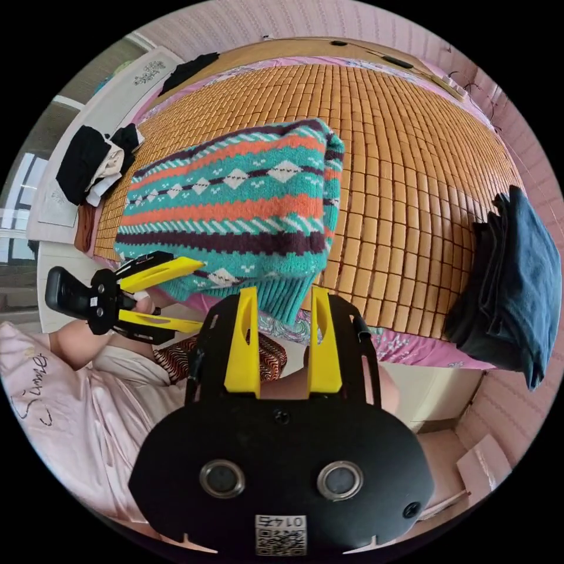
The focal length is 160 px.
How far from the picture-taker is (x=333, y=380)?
6.0cm

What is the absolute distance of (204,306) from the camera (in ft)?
0.833

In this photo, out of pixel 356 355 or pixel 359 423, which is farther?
pixel 356 355

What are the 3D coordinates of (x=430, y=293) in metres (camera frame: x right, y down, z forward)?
(0.210, 0.008, 0.178)

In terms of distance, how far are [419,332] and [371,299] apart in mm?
92

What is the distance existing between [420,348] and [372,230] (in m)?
0.190

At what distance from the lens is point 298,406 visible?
0.153ft

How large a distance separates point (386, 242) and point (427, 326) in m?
0.136

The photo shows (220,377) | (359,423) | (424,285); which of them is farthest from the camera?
(424,285)

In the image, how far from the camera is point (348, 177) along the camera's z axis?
20.4 centimetres

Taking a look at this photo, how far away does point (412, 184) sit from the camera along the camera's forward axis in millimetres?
180

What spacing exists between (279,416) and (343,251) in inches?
8.13

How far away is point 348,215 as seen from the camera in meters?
0.207

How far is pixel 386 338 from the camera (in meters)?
0.200

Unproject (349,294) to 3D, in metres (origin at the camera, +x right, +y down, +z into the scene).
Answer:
(0.087, 0.008, 0.209)

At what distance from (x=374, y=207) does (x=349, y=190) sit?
0.045 m

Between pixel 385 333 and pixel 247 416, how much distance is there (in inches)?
8.65

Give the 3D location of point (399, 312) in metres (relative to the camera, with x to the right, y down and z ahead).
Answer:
(0.159, 0.034, 0.191)

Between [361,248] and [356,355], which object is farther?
[361,248]

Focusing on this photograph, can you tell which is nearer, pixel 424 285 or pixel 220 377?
pixel 220 377

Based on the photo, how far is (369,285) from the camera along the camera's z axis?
20.3cm

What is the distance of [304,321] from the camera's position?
227mm

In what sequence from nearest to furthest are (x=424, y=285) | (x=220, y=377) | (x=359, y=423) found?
(x=359, y=423)
(x=220, y=377)
(x=424, y=285)
